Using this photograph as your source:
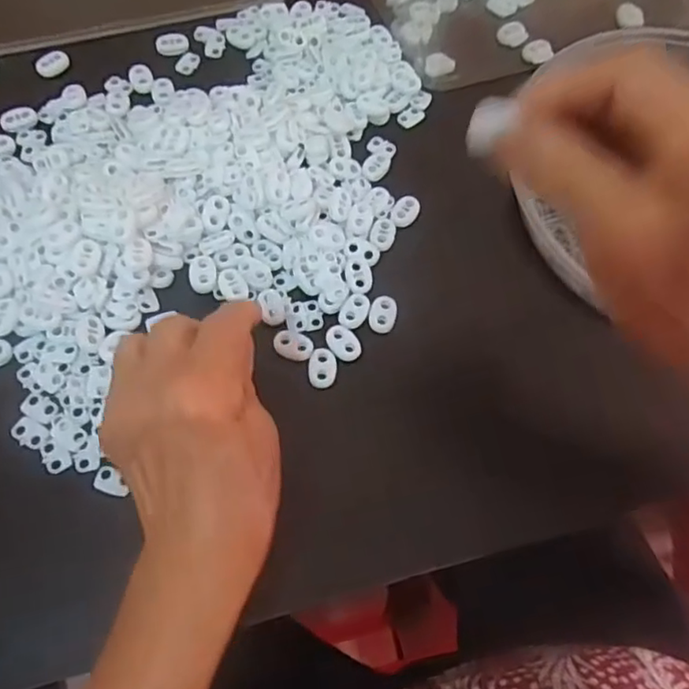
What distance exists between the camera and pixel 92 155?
0.37 metres

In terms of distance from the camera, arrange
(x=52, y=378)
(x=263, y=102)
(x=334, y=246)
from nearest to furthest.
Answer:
(x=52, y=378) → (x=334, y=246) → (x=263, y=102)

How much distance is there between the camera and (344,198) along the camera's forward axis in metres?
0.37

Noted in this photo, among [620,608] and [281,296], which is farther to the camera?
[620,608]

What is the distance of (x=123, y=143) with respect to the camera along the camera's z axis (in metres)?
0.38

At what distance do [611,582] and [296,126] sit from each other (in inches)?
14.96

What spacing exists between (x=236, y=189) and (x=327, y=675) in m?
0.34

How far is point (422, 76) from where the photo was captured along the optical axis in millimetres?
424

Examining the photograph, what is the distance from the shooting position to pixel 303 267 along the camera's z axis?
353 millimetres

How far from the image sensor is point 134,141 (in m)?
0.38

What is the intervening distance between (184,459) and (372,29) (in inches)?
14.30

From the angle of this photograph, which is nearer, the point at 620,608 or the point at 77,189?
the point at 77,189

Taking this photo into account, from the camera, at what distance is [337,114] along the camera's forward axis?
39.8 centimetres

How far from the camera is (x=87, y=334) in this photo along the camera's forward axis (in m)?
0.33

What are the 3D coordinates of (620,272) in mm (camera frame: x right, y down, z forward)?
(95, -25, 206)

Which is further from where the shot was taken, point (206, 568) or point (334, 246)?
point (334, 246)

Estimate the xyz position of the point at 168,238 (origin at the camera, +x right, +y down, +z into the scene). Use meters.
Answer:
(-0.103, -0.062, 0.349)

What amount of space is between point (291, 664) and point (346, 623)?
631mm

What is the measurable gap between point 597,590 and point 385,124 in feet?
1.18

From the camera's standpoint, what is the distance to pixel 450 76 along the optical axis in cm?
42.6

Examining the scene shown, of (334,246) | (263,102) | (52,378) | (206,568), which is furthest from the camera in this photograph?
(263,102)

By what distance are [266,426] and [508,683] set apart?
23.0 cm

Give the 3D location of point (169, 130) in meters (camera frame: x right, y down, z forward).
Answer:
(-0.111, -0.135, 0.378)
